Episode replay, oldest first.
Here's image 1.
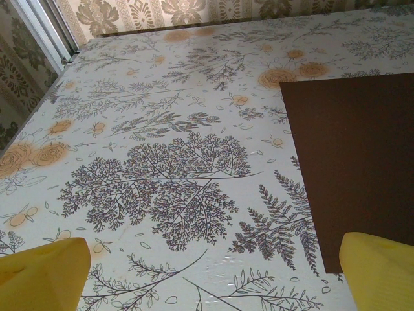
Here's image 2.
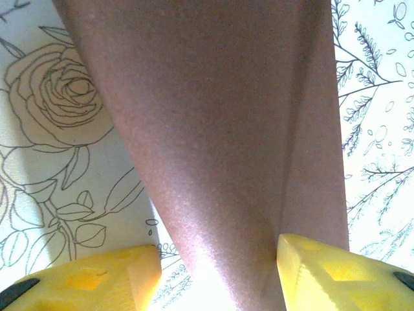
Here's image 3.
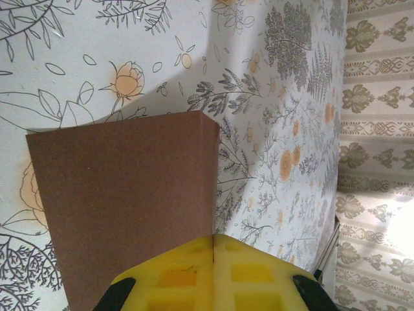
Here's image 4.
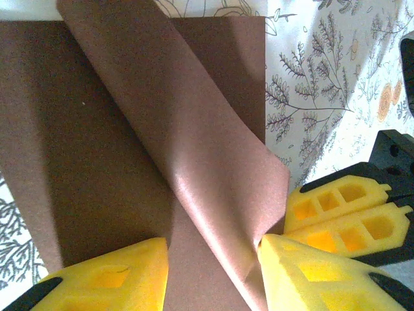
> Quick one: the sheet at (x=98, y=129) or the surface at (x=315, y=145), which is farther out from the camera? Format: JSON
{"estimate": "surface at (x=315, y=145)"}
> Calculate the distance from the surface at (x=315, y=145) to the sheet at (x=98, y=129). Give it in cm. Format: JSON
{"estimate_cm": 13.7}
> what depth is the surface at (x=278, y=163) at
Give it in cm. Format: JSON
{"estimate_cm": 10.5}
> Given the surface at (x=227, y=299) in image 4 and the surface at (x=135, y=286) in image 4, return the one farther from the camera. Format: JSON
{"estimate": "surface at (x=227, y=299) in image 4"}
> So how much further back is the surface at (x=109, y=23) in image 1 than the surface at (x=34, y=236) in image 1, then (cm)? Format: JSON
{"estimate_cm": 22.8}
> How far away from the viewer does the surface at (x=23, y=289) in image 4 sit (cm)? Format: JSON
{"estimate_cm": 6.5}
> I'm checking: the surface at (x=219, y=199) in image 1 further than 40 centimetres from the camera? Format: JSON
{"estimate": false}
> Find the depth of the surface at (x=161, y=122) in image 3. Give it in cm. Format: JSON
{"estimate_cm": 11.1}
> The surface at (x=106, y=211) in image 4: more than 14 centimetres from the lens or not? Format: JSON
{"estimate": false}
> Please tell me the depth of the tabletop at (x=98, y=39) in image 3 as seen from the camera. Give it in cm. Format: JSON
{"estimate_cm": 11.4}
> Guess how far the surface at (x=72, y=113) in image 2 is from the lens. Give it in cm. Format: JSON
{"estimate_cm": 6.6}
